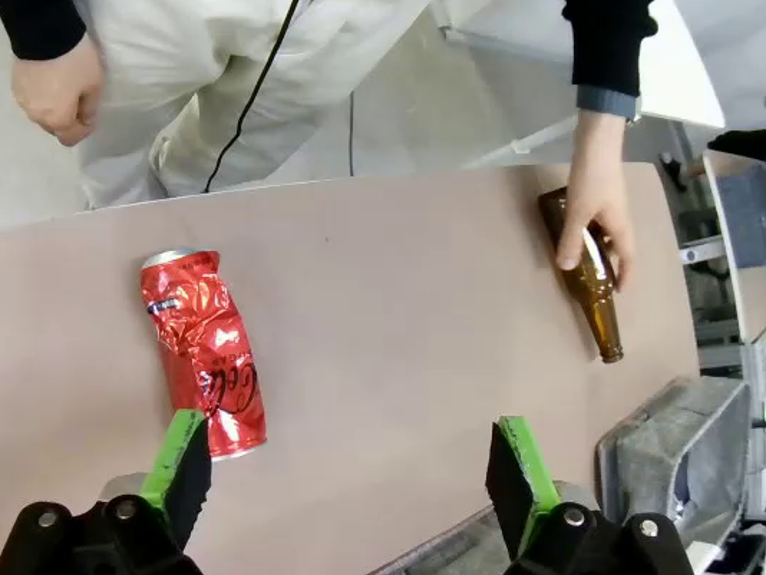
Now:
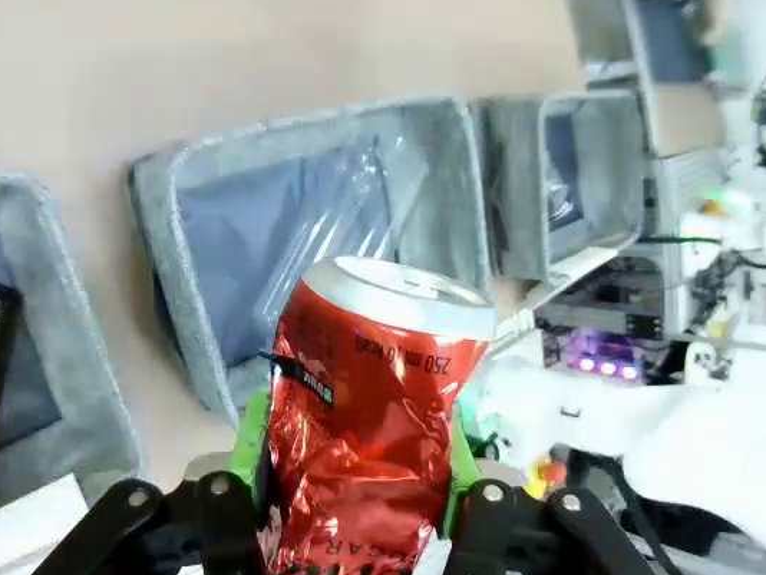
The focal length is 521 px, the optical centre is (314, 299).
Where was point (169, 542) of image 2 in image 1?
on the gripper
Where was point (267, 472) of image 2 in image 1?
on the gripper
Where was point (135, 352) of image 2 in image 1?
out of view
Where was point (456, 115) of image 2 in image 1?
hidden
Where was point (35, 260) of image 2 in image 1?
out of view
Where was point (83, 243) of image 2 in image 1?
out of view
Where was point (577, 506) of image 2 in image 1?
on the gripper
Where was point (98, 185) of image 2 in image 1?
out of view
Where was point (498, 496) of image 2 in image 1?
on the gripper
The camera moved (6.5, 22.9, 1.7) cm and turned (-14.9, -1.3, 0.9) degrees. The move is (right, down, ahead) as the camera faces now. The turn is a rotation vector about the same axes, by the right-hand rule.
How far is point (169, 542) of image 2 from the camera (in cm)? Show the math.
In image 1: it moves with the camera, so can't triangulate
Depth ≈ 9.9 cm
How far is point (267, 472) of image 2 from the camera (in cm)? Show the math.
In image 1: it moves with the camera, so can't triangulate
Depth ≈ 12.2 cm
